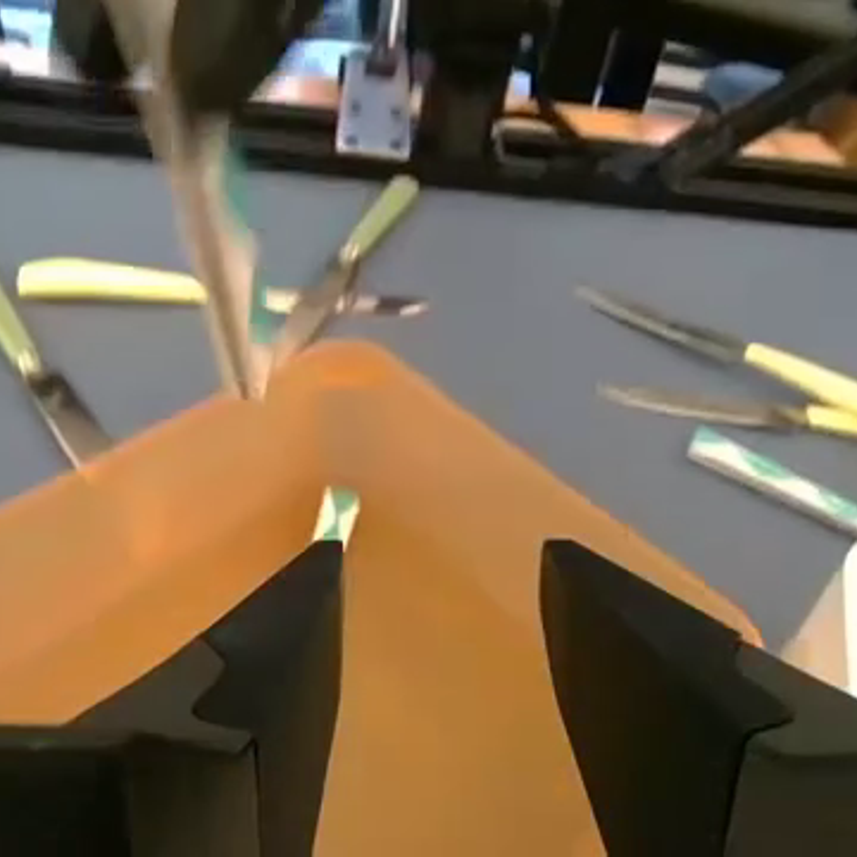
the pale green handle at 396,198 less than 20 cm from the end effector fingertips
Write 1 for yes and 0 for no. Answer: 0
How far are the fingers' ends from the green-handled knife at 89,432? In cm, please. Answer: ~26.6 cm
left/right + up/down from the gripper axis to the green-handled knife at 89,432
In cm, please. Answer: left 13.4 cm, down 5.8 cm
